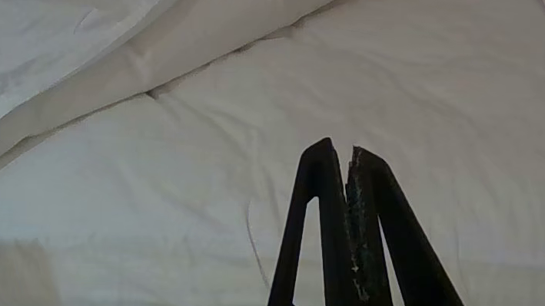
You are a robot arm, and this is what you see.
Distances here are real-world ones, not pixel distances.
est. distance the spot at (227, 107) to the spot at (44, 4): 18.4 cm.
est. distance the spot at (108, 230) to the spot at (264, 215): 13.2 cm.
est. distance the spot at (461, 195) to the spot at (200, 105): 26.8 cm.
